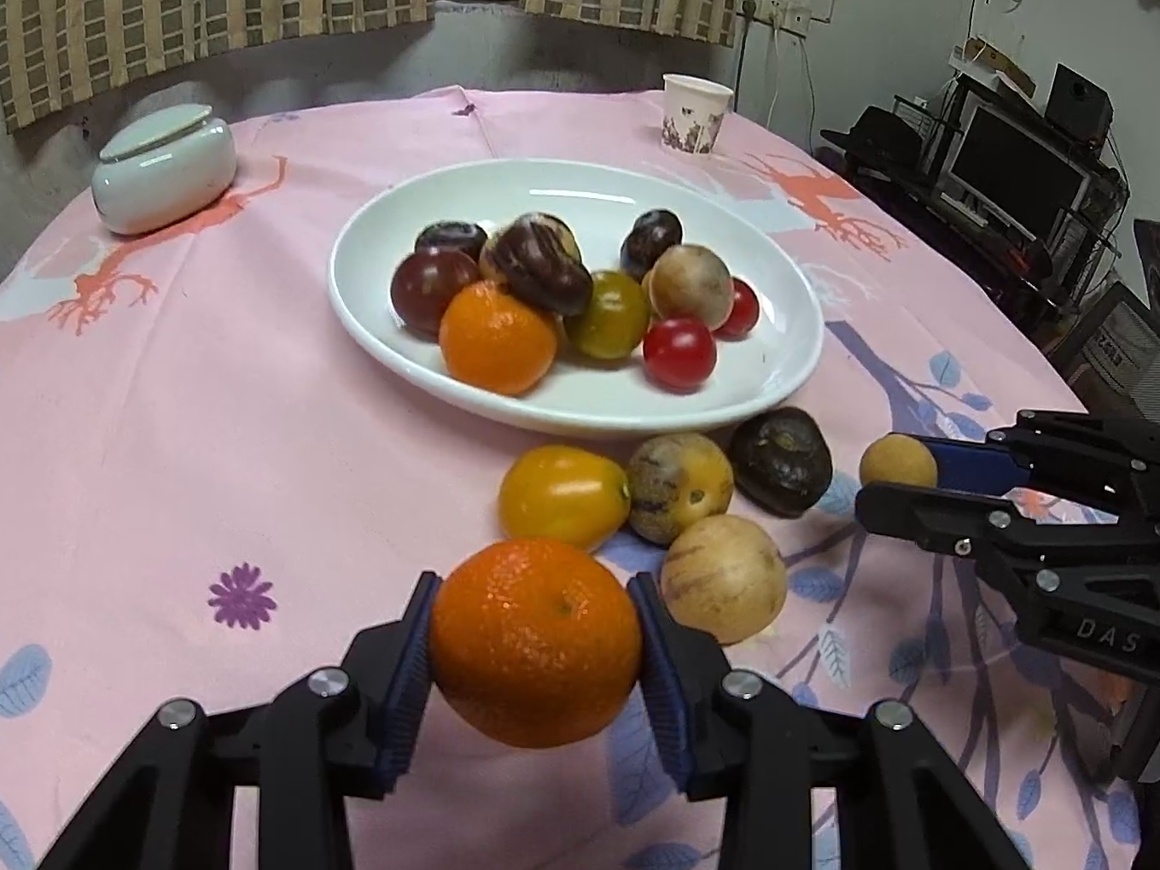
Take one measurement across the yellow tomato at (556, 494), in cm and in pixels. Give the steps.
True size ≈ 4.1 cm
Edge pixels: (501, 486), (629, 506)
Size in the image = √((629 - 501)² + (506 - 486)²) = 130 px
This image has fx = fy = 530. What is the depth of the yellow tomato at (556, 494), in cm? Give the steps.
Depth = focal length · true size / size in the image = 530 · 4.1 / 130 = 16.7 cm
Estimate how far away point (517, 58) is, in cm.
87.5
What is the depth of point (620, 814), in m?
0.12
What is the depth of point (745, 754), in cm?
6.3
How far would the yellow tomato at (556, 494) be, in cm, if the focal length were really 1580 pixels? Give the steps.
Depth = focal length · true size / size in the image = 1580 · 4.1 / 130 = 49.8 cm
